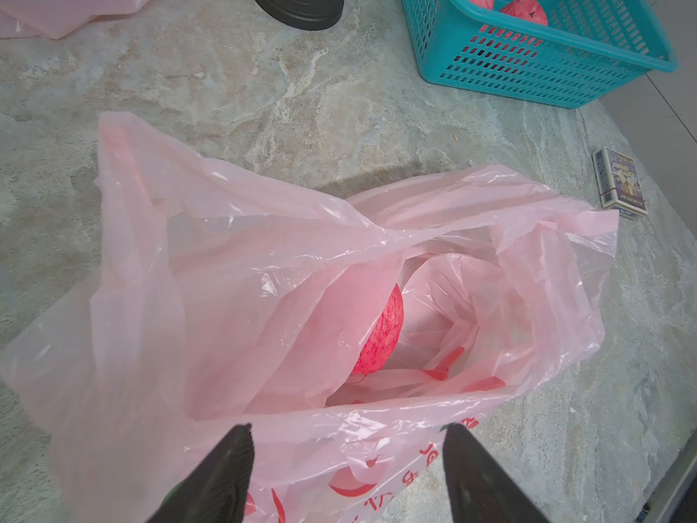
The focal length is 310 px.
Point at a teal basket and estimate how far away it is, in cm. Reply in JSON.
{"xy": [479, 49], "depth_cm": 33.8}
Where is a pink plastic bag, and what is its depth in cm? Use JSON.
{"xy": [517, 263], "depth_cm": 23.2}
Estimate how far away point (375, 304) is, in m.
0.185
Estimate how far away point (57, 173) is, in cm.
22.9
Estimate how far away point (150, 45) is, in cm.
28.5
